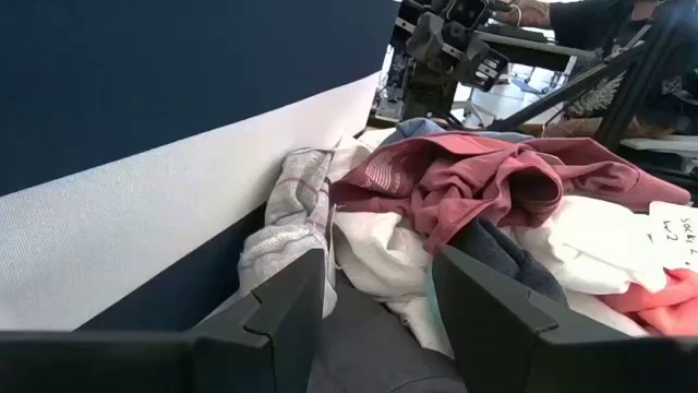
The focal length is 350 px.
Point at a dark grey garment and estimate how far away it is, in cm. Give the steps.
Location: (481, 240)
Edges: (463, 229), (556, 280)
Span in the image = sqrt((556 - 463)^2 + (280 - 229)^2) = 106 px
Physical span: about 5.3 cm
Depth = focal length * physical span / span in the image = 350 * 5.3 / 106 = 17.5 cm
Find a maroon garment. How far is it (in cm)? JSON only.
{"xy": [444, 178], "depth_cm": 23.0}
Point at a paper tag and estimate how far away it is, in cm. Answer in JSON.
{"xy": [674, 217], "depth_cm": 24.8}
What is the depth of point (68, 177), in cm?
10.6
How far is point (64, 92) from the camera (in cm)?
9.6
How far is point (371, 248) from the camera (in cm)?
23.3
